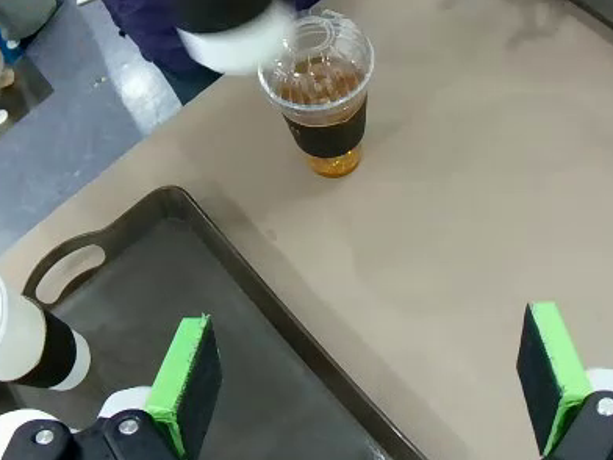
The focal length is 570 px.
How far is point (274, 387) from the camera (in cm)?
46.1
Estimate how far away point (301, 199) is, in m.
0.546
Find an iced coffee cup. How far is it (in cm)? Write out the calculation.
Position in the image: (316, 80)
Edge pixels: (285, 119), (372, 67)
Size in pixels = sqrt((372 - 285)^2 + (119 - 67)^2) = 101 px
Actual size ≈ 8.0 cm
Depth = focal length * actual size / size in pixels = 570 * 8.0 / 101 = 45.1 cm
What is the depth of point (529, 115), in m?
0.531
